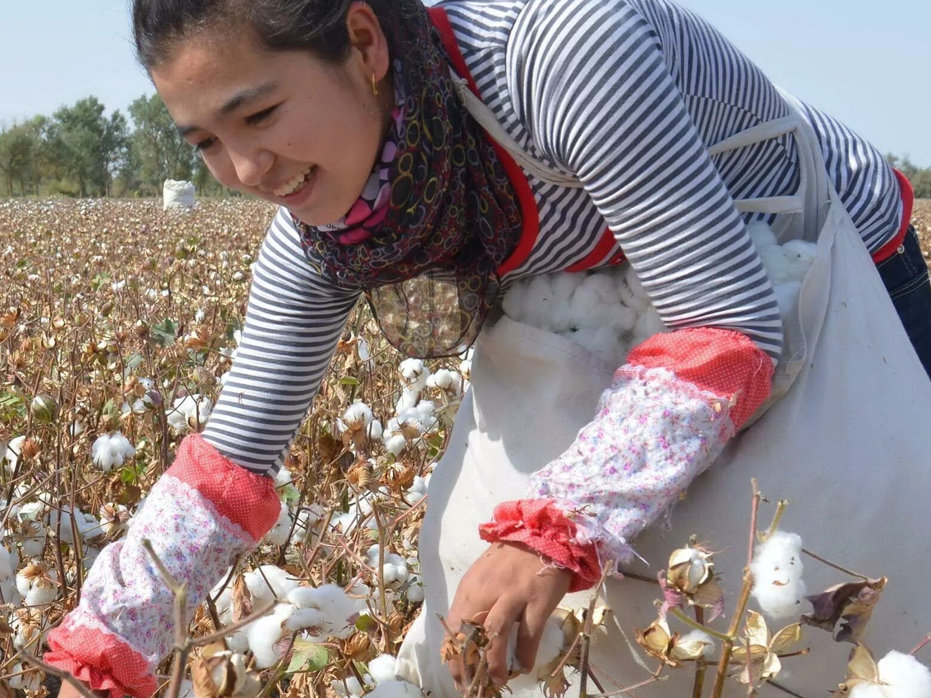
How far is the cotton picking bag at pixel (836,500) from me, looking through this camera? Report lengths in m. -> Depth: 1.86 m.
